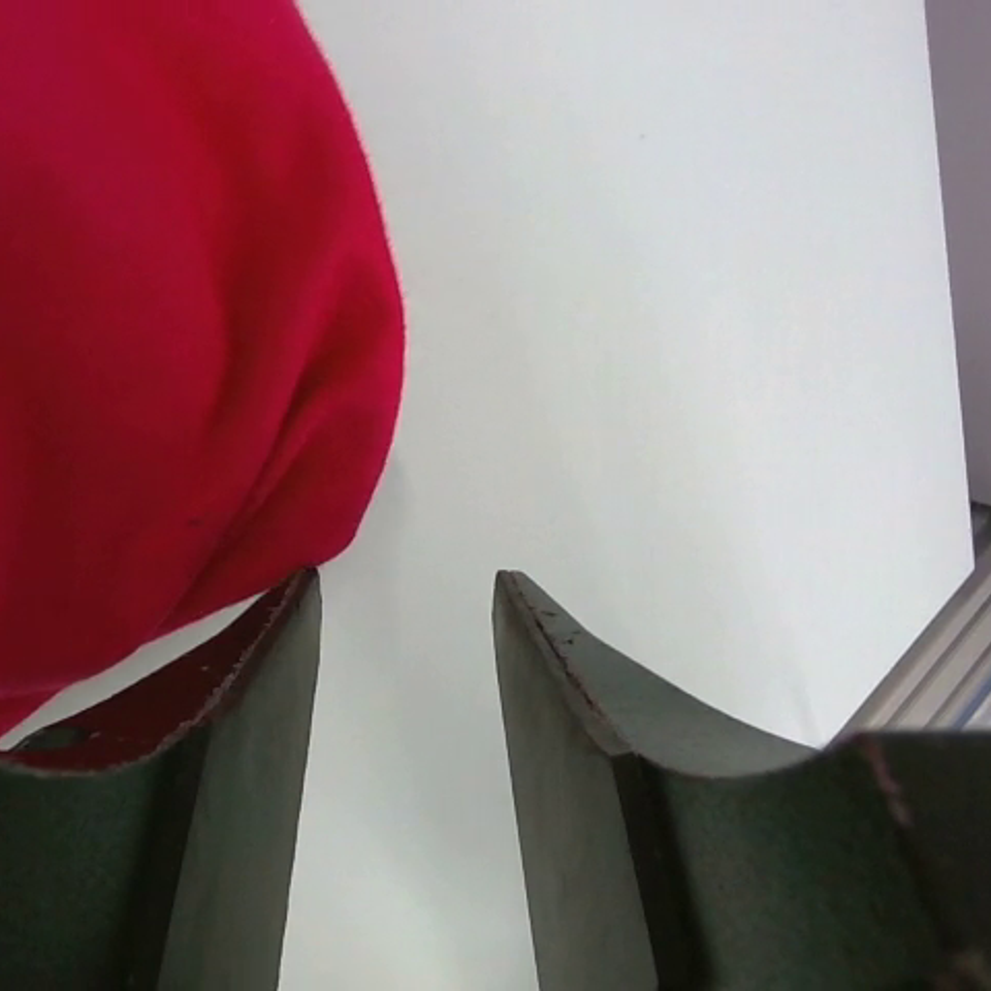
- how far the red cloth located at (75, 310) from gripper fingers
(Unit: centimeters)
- 7.3 centimeters
